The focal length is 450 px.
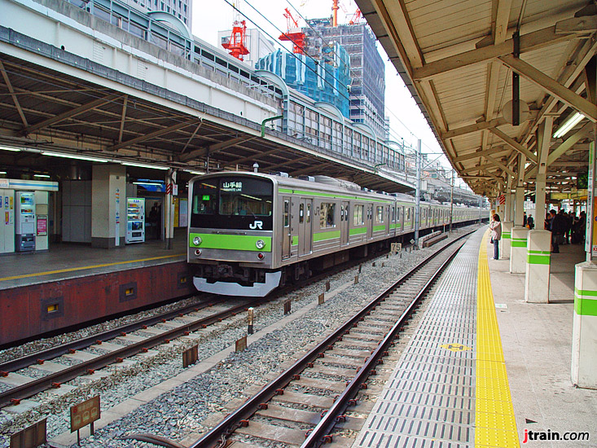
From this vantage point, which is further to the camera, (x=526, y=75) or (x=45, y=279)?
(x=45, y=279)

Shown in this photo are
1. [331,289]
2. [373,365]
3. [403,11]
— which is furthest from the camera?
[331,289]

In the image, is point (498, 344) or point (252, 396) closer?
point (252, 396)

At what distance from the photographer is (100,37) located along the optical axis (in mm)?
14742

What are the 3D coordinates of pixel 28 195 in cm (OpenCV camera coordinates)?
(-636, -66, 1066)

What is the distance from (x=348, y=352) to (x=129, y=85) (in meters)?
5.74

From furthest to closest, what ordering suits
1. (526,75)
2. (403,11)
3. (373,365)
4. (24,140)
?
1. (24,140)
2. (373,365)
3. (526,75)
4. (403,11)

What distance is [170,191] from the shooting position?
12.7 m

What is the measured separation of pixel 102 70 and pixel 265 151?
7174 millimetres

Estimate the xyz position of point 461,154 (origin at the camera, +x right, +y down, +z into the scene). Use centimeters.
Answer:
(525, -225, 1462)

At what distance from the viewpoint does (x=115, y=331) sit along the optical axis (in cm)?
748

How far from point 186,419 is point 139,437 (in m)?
0.65

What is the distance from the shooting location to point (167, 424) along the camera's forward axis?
445cm

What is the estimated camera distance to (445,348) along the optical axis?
664cm

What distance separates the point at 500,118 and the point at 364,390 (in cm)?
608

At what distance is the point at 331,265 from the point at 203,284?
529 cm

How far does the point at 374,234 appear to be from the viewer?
18312 mm

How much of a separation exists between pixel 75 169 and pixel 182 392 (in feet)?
34.9

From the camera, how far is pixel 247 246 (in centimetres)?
962

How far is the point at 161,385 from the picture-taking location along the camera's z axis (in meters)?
5.45

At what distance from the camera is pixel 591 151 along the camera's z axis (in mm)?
5457

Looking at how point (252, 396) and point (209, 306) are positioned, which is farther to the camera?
point (209, 306)

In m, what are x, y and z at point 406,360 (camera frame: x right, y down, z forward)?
(1.45, 1.85, 6.13)
